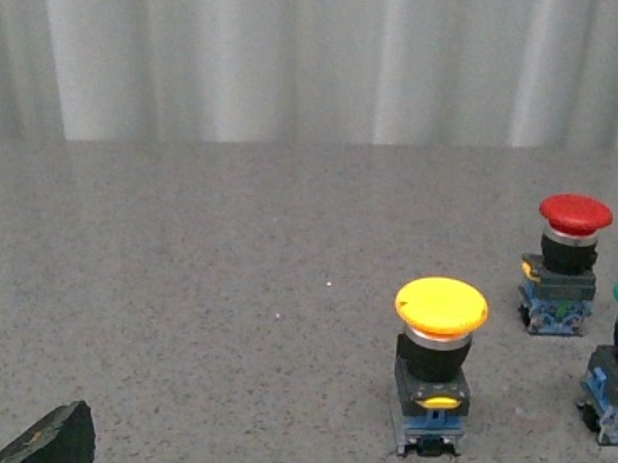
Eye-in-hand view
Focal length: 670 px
Which side of the red-capped button @ <575, 215>, left or right, should a spoon go if it must sit between the red-capped button @ <575, 215> and the yellow cap @ <440, 307> in the picture?
Left.
Were the yellow cap @ <440, 307> moved across to the gripper's other side, would it appear right of the gripper in the image?
No.
If the next step is grabbing the red-capped button @ <575, 215>, which way, left or right in the camera image, should the gripper head?
Right.
